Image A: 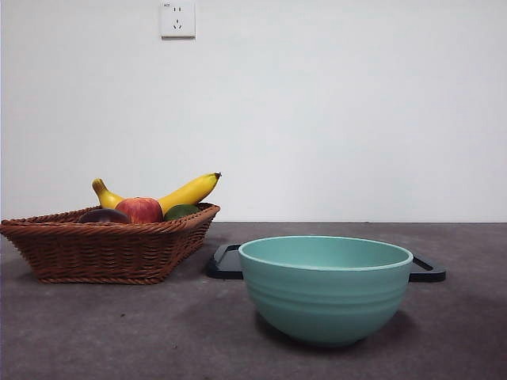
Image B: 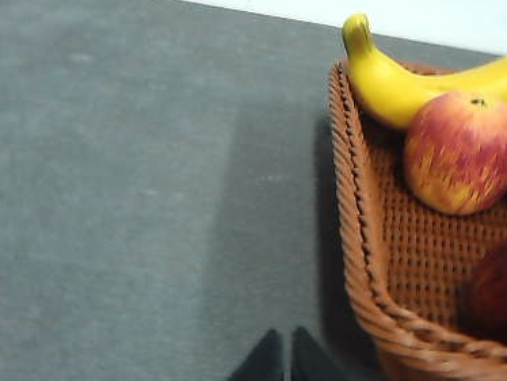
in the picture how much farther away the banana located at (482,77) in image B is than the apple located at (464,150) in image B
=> About 68 mm.
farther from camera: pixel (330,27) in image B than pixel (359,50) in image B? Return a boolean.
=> True
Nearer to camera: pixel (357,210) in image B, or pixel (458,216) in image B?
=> Pixel (357,210) in image B.
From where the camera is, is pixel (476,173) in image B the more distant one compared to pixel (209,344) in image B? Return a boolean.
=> True
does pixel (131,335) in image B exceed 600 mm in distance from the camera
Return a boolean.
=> False
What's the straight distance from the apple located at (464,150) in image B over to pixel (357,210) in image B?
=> About 102 mm.
